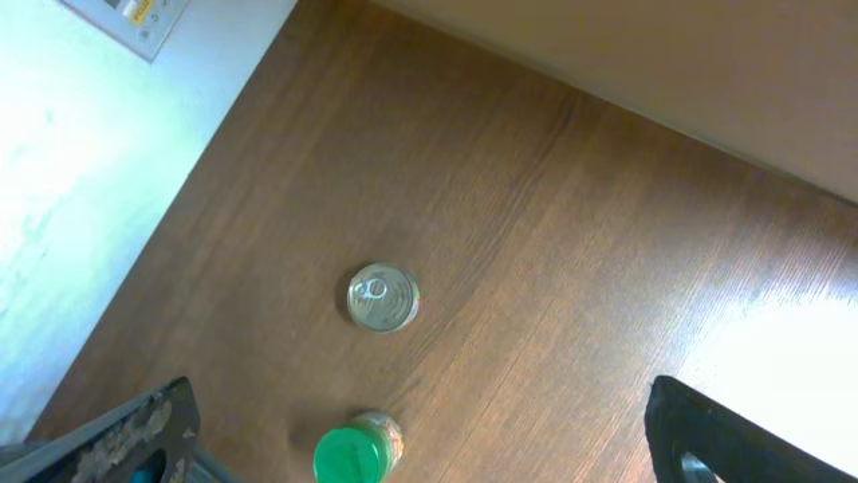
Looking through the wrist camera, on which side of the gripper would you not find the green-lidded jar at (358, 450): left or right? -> right
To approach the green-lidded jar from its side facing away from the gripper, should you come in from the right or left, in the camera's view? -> left
